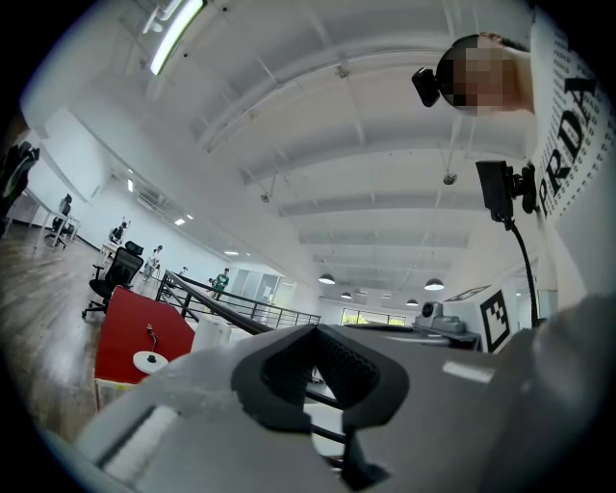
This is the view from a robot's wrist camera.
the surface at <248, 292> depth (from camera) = 19.2 feet
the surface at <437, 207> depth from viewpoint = 7.9 feet
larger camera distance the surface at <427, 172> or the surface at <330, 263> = the surface at <330, 263>
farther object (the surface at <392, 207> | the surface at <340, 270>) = the surface at <340, 270>
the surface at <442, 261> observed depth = 12.8 feet
